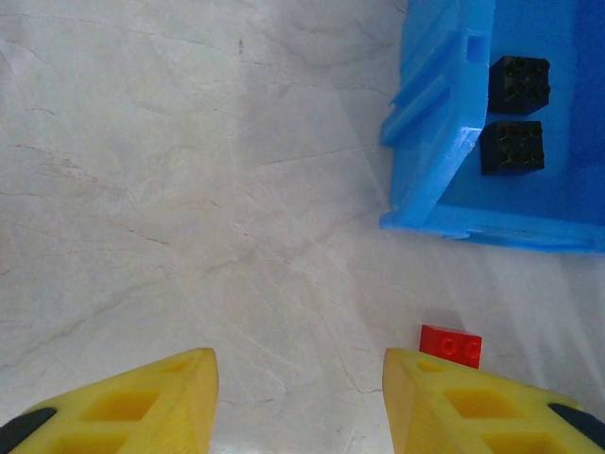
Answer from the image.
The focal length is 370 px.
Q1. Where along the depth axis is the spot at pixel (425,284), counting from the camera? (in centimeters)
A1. The camera is 24.9 cm from the spot at pixel (425,284).

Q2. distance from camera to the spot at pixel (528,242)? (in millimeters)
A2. 213 mm, roughly.

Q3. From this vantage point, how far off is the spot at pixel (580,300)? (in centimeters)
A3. Roughly 25.9 cm.

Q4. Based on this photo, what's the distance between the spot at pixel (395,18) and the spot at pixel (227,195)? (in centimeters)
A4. It comes to 17.2 cm.

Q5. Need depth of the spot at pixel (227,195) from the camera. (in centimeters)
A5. Maybe 24.0 cm.

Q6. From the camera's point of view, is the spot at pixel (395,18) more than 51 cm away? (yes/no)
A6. No.

